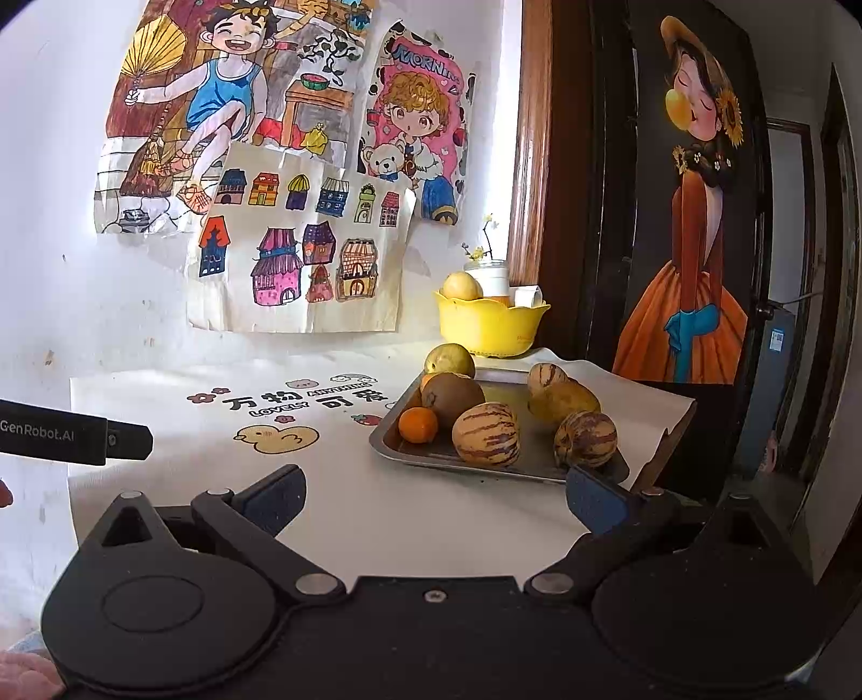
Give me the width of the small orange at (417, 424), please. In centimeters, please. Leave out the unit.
3.4

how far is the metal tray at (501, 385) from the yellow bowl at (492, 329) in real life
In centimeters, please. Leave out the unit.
14.8

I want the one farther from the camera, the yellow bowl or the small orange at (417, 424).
yellow bowl

